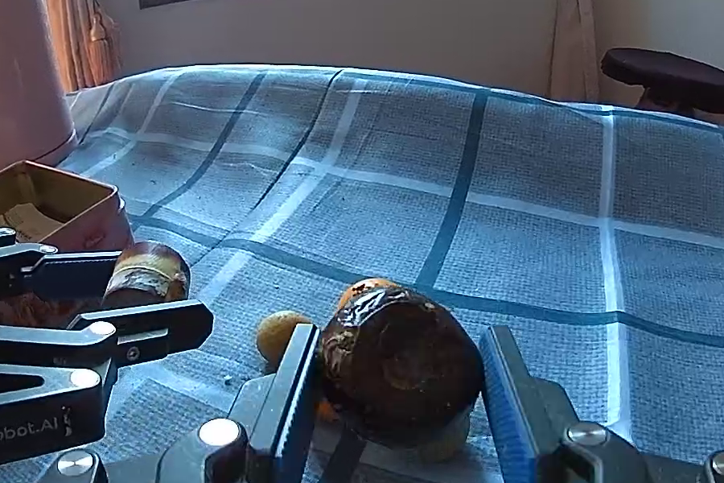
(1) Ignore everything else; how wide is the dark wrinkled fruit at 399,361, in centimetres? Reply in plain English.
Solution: The dark wrinkled fruit at 399,361 is roughly 3.4 cm across.
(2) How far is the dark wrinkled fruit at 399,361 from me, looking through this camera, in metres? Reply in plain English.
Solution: The z-distance from the camera to the dark wrinkled fruit at 399,361 is 0.103 m.
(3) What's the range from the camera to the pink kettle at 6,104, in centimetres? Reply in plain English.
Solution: Looking through the camera, the pink kettle at 6,104 is about 36.1 cm away.
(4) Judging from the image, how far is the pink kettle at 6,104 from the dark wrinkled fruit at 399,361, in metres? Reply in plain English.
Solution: The pink kettle at 6,104 and the dark wrinkled fruit at 399,361 are 0.481 m apart.
